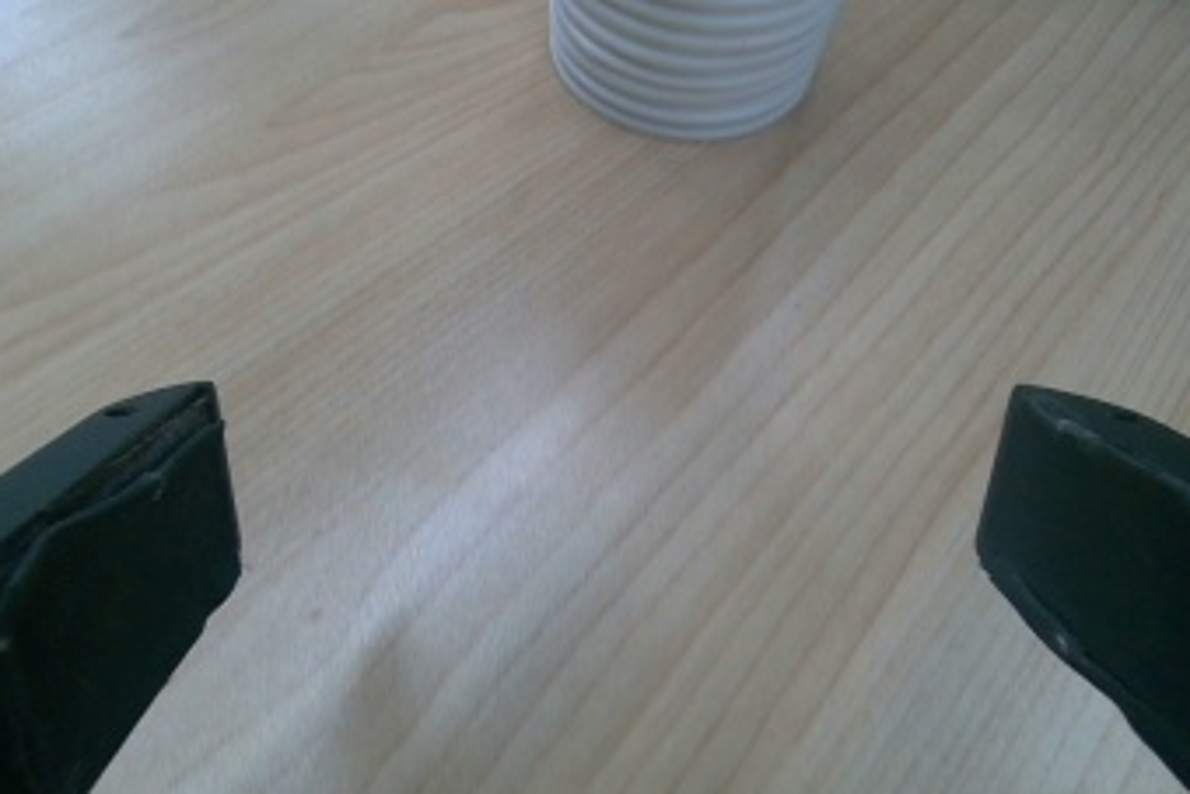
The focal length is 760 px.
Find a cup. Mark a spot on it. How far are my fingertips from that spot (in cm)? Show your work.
Where the fingertips would meet: pixel (628, 433), depth: about 11.2 cm
Cup: pixel (691, 68), depth: about 17.5 cm
Forward = object depth - fingertip depth = 17.5 - 11.2 = 6.3 cm
Right of the fingertips: about 2.0 cm
Down from the fingertips: about -8.3 cm
Straight-line distance = sqrt(forward^2 + right^2 + down^2) = sqrt(6.3^2 + 2.0^2 + (-8.3)^2) = 10.6 cm
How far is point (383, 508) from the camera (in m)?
0.146
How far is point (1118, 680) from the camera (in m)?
0.073
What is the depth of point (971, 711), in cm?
13.2
